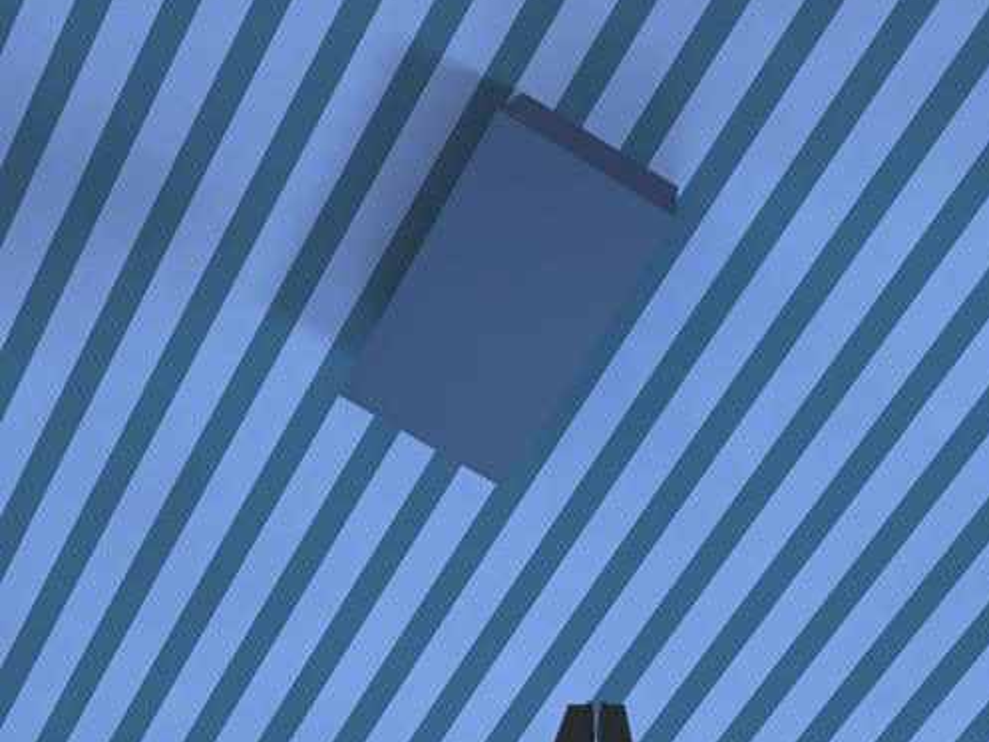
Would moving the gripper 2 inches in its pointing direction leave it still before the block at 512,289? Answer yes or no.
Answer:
Yes
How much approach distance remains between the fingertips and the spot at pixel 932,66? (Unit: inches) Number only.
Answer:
5.2
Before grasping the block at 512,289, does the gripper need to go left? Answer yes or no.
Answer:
Yes
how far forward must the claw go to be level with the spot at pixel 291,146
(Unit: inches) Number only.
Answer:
5.3
